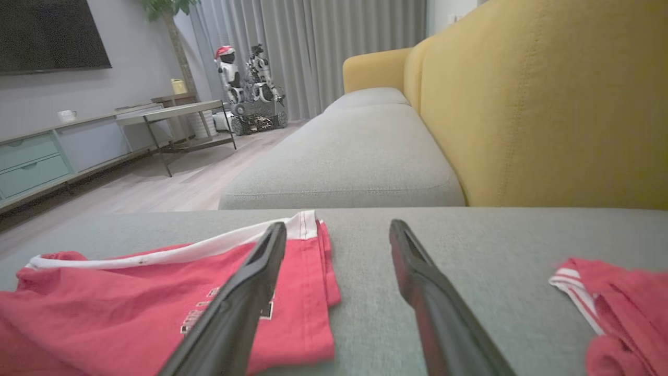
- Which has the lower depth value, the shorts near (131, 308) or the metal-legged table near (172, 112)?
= shorts
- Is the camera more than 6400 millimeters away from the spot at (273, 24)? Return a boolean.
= False
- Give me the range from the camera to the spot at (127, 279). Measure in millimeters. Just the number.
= 208
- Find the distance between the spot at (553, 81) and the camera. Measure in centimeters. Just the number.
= 33.4
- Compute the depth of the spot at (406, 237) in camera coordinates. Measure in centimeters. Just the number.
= 9.7
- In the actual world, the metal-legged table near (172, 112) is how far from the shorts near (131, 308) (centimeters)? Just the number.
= 214.4
